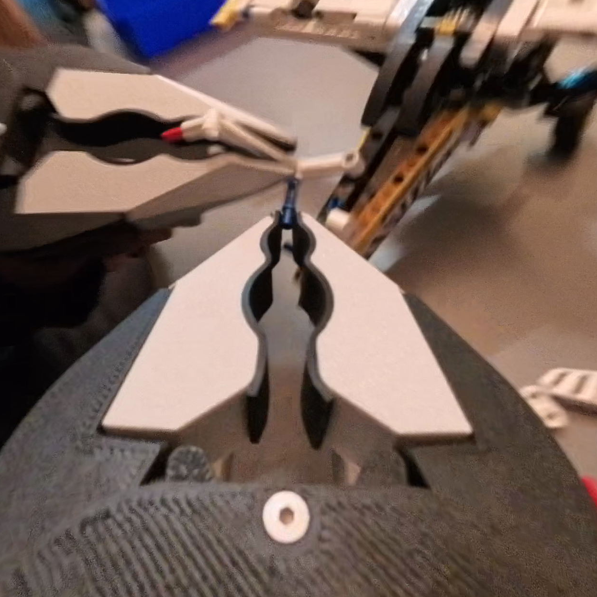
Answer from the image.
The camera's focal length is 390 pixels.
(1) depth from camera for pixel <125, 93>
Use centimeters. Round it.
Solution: Maybe 14 cm.
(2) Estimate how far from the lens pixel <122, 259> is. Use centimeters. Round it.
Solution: The depth is 21 cm.
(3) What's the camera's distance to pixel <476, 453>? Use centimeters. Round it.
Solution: I'd estimate 7 cm.
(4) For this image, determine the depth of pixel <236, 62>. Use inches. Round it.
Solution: Somewhere near 14 in.
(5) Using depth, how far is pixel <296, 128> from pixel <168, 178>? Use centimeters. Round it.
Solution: They're about 18 cm apart.
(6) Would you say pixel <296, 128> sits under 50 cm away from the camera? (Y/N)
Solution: Y
